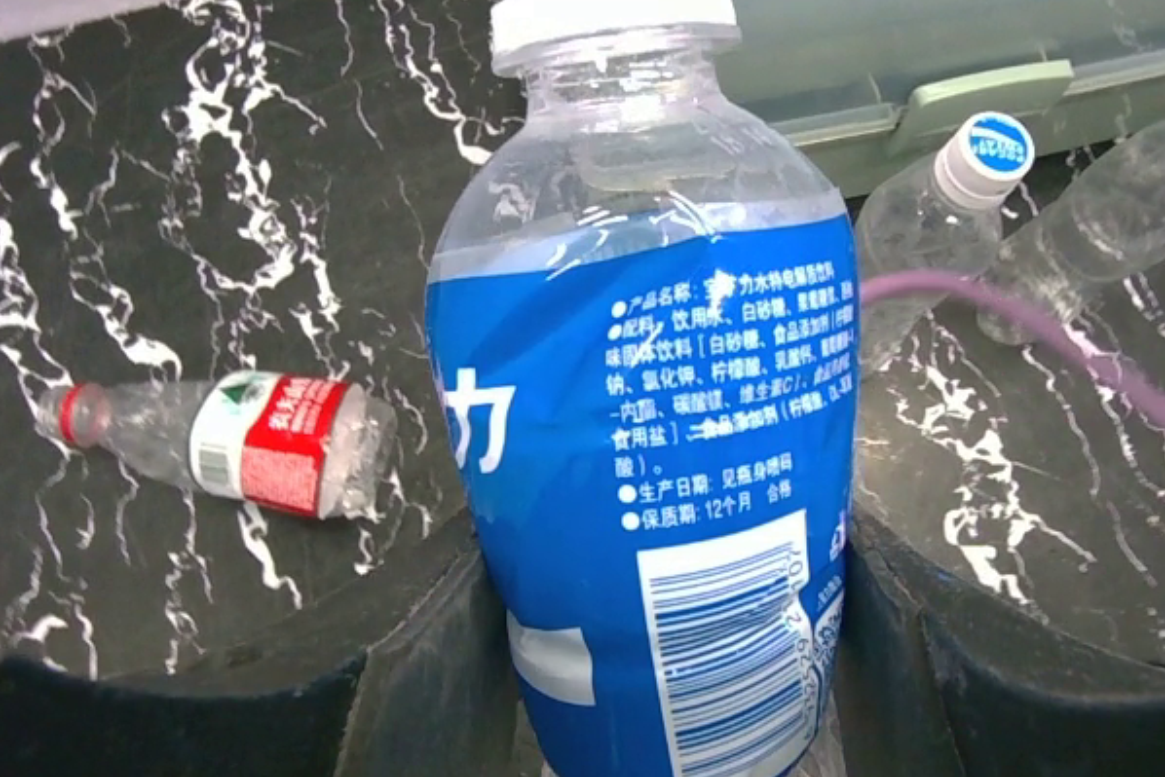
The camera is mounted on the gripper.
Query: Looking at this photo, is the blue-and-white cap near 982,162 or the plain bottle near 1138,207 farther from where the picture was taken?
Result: the plain bottle
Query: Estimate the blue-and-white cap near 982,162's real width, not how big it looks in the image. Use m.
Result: 0.037 m
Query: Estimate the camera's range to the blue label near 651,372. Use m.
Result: 0.090 m
